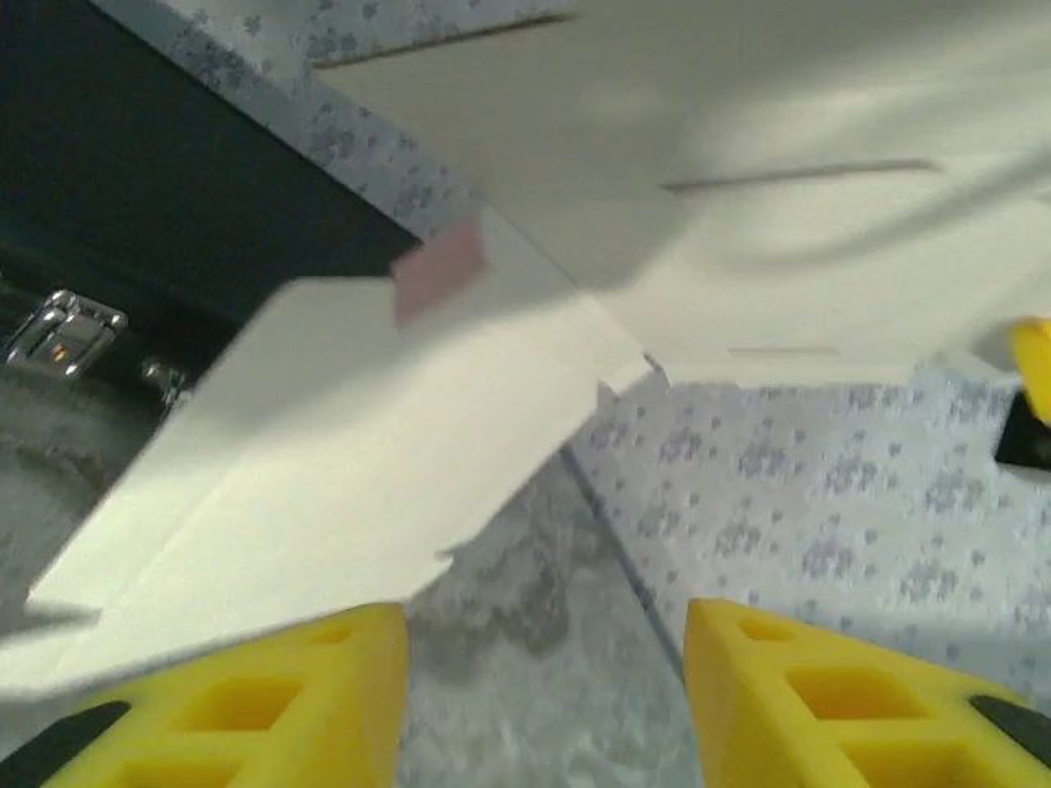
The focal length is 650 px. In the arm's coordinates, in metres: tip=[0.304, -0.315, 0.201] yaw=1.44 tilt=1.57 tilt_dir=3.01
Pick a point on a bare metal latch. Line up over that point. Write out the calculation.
Bare metal latch: pixel (61, 334)
Going straight down, the gripper lands: below the picture
Gap right in the picture ≈ -0.106 m
Gap up in the picture ≈ 0.151 m
Picture right, in the arm's axes = (cos(yaw), sin(yaw)) = (cos(1.44), sin(1.44)) = (0.130, 0.991)
Picture up, in the arm's axes = (-sin(yaw), cos(yaw)) = (-0.991, 0.130)
Move = gap right · picture right + gap up · picture up = -0.106 · (0.130, 0.991) + 0.151 · (-0.991, 0.130) = (-0.163, -0.085) m
Goal = tip + move = (0.304, -0.315) + (-0.163, -0.085) = (0.141, -0.400) m
Distance to move = √((-0.163)² + (-0.085)²) = 0.184 m
Lined up to begin with (within 0.02 m)? 0.184 ≥ 0.02, so no
